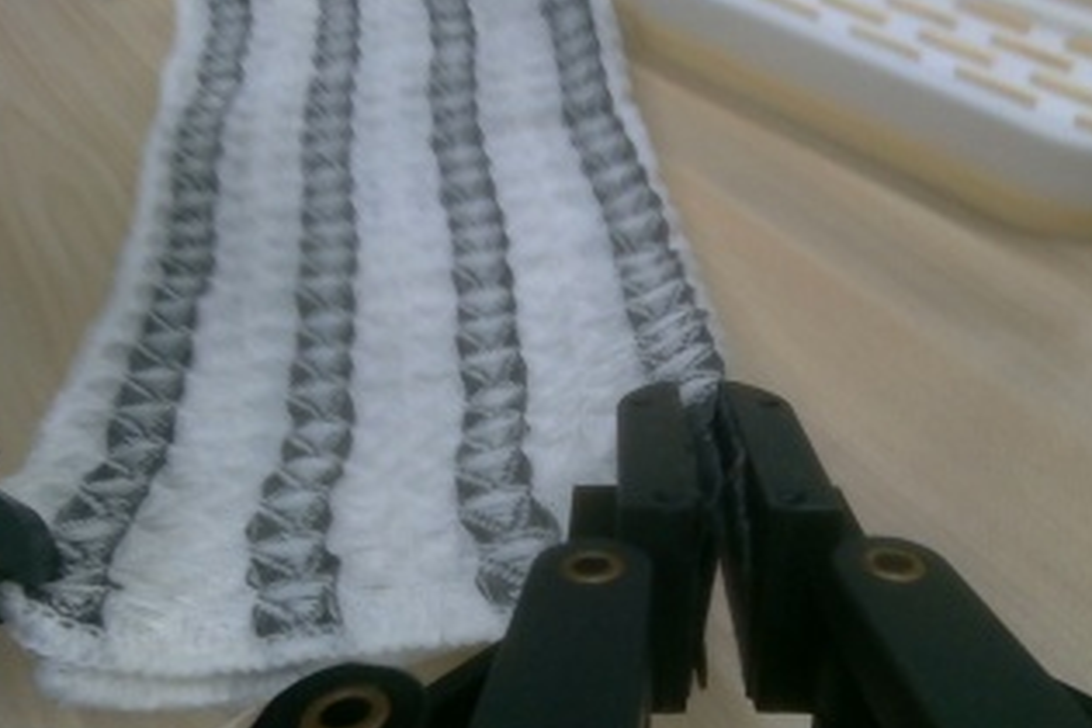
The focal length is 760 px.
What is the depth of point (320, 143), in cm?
20.1
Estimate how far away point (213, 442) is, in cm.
14.6
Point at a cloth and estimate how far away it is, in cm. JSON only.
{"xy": [403, 289], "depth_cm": 17.0}
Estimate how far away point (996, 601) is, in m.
0.129
